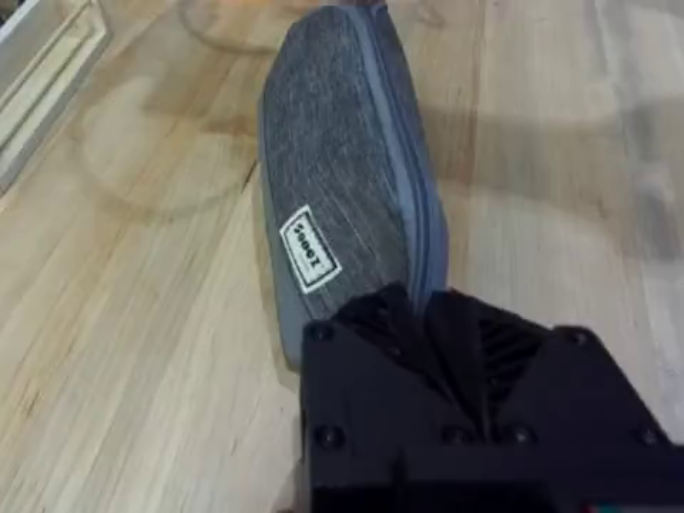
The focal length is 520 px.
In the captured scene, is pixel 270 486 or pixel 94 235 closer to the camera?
pixel 270 486

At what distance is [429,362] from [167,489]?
130 millimetres

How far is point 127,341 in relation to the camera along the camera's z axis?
25.1cm

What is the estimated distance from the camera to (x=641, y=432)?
134 millimetres

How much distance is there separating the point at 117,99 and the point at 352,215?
24.9 centimetres

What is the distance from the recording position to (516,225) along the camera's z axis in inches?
12.15

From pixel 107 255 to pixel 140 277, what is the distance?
2.6 cm

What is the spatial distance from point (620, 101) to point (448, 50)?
0.126 m

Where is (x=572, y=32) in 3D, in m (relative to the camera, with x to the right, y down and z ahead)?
(0.180, -0.177, 0.431)

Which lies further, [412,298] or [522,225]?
[522,225]

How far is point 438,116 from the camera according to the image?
1.193ft

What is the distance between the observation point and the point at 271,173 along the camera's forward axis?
233 mm

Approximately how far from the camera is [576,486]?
0.107 metres

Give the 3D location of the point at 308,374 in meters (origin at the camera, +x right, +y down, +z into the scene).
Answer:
(-0.009, 0.033, 0.144)

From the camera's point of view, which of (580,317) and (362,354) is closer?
(362,354)

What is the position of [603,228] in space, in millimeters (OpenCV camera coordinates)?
(148, -16, 311)

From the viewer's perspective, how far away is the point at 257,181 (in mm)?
320

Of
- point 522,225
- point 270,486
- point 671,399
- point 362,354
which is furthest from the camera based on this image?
point 522,225

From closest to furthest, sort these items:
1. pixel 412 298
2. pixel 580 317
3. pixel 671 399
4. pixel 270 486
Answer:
pixel 412 298 < pixel 270 486 < pixel 671 399 < pixel 580 317

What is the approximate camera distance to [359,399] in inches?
5.34

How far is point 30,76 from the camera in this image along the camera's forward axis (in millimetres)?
344

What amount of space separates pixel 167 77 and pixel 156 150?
0.261 ft

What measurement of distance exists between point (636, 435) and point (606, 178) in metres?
0.239
